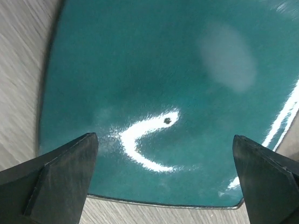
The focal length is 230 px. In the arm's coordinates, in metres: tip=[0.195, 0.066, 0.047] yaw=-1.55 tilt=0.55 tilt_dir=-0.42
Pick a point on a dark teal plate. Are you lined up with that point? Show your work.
Dark teal plate: pixel (182, 76)
Where the gripper would land: (153, 118)
Offset right in the image ≈ 0.022 m
Offset up in the image ≈ 0.032 m
Image right, in the arm's axes = (cos(yaw), sin(yaw)) = (cos(-1.55), sin(-1.55)) = (0.021, -1.000)
Image up, in the arm's axes = (-sin(yaw), cos(yaw)) = (1.000, 0.021)
Move = offset right × image right + offset up × image up = 0.022 × (0.021, -1.000) + 0.032 × (1.000, 0.021) = (0.032, -0.021) m
New position = tip + move = (0.195, 0.066) + (0.032, -0.021) = (0.227, 0.045) m
Distance to move = √(0.032² + (-0.021)²) = 0.038 m
Lined up (within 0.02 m)? 0.038 ≥ 0.02, so no
